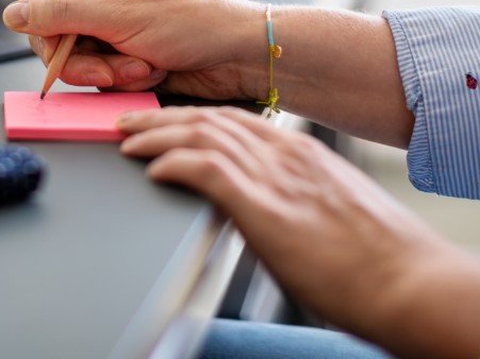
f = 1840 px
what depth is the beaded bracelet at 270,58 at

It's 98.7 centimetres away.

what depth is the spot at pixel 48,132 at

It's 89.5 centimetres away.

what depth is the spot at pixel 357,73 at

It's 101.0 centimetres away.

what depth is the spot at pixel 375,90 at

It's 101.2 centimetres away.

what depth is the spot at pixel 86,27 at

It's 95.6 centimetres away.

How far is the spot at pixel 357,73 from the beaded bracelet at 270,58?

Around 5.6 centimetres.

